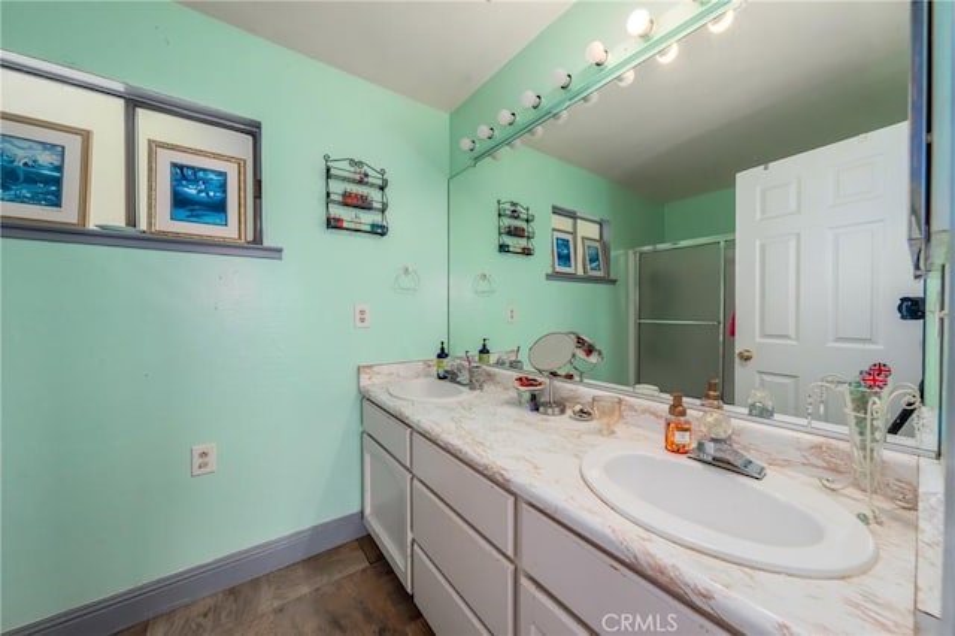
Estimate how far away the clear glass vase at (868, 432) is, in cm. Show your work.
Edge pixels: (859, 383), (870, 493)
Real span ≈ 22.5 cm
Span in the image = √((870 − 859)² + (493 − 383)²) = 111 px
Focal length ≈ 340 px
Depth = focal length × real span ÷ span in the image = 340 × 22.5 ÷ 111 = 68.9 cm
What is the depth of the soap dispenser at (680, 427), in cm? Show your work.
Edge pixels: (678, 393), (678, 454)
Real span ≈ 16.1 cm
Span in the image = 454 − 393 = 61 px
Depth = focal length × real span ÷ span in the image = 340 × 16.1 ÷ 61 = 89.7 cm
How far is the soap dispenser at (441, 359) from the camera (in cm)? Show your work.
Edge pixels: (444, 341), (438, 378)
Real span ≈ 21.2 cm
Span in the image = √((444 − 438)² + (378 − 341)²) = 37 px
Depth = focal length × real span ÷ span in the image = 340 × 21.2 ÷ 37 = 194.8 cm
